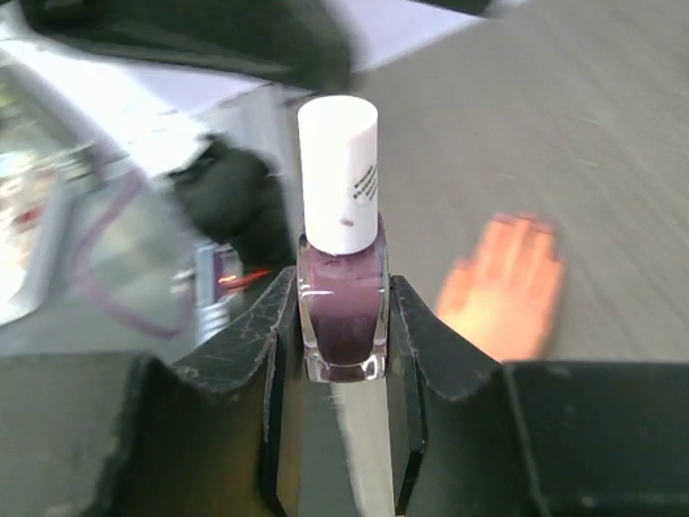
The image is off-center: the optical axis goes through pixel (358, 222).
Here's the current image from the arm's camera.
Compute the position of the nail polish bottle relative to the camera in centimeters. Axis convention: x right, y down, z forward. -0.4, 0.9, 11.2
